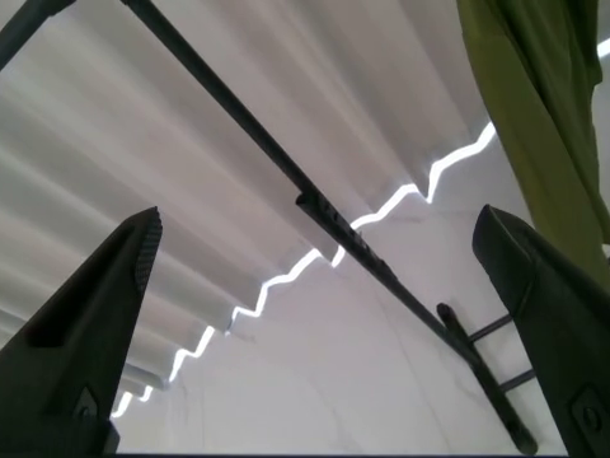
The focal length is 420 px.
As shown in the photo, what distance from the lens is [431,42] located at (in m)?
1.22

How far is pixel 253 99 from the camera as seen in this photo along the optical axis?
46.61 inches

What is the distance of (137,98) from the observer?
109.0 cm

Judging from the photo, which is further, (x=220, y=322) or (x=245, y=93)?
(x=220, y=322)

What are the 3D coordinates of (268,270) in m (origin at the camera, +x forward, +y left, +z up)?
(1.592, 0.143, -0.163)

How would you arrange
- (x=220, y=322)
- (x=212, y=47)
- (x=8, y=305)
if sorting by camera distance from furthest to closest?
(x=220, y=322) > (x=8, y=305) > (x=212, y=47)

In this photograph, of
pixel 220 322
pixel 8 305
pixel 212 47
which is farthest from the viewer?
pixel 220 322

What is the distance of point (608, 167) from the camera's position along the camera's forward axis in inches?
44.79

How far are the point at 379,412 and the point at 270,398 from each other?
0.41 metres

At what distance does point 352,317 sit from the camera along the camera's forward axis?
136.5 cm

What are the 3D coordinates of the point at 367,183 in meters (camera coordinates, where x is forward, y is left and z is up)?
(1.472, -0.221, 0.159)

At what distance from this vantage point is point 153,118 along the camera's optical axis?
3.718 feet

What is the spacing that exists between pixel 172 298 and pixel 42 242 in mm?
478

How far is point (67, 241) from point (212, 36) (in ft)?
2.54

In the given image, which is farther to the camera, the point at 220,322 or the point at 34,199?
the point at 220,322

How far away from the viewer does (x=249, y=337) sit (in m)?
1.59

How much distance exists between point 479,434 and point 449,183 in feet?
2.63

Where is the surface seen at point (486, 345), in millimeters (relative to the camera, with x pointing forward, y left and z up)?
(1065, -462, -299)

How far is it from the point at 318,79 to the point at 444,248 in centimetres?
64.6

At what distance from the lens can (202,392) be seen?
1573mm

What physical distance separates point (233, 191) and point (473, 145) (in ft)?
2.83

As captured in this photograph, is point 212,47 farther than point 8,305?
No

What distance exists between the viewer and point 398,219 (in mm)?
1490
